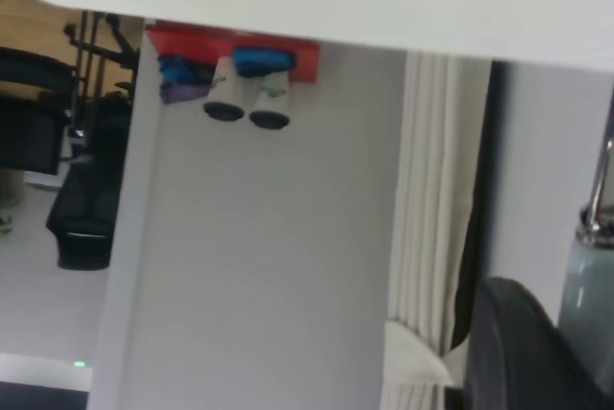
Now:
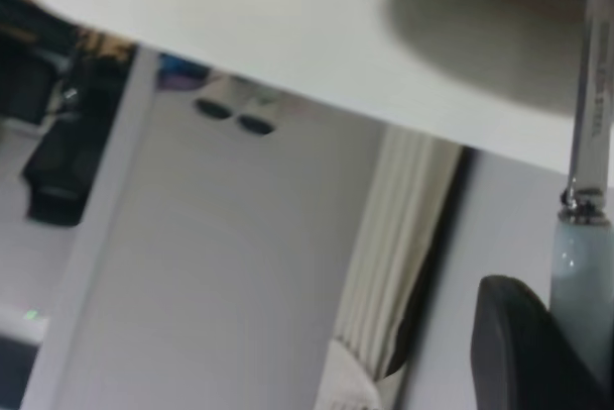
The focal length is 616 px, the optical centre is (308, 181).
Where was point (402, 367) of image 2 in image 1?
[467, 336]
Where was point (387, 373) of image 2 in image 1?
[452, 345]
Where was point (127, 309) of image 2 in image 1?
[173, 329]
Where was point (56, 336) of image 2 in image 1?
[107, 369]
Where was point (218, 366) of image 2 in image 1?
[275, 371]
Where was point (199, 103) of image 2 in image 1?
[208, 108]
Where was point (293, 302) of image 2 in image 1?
[340, 293]
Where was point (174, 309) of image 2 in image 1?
[221, 321]
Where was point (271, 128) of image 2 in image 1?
[286, 121]
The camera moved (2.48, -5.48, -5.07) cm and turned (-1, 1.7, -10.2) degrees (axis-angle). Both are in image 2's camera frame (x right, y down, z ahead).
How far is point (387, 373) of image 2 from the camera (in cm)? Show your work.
In image 1: (452, 345)
Lens distortion: small
With the camera's turn undone = (452, 345) rotated by (1, -1.7, 10.2) degrees = (402, 354)
Parallax in y = 354 - 373 = -19 px
Pixels from centre = 354 - 181 = 173 px
Depth = (focal length × move down - pixels from centre × move ahead) / parallax = (616 × (-5.48) - 173 × (-5.07)) / (-19) = (-3375.68 - (-877.11)) / (-19) = -2498.57 / (-19) = 131.5 cm
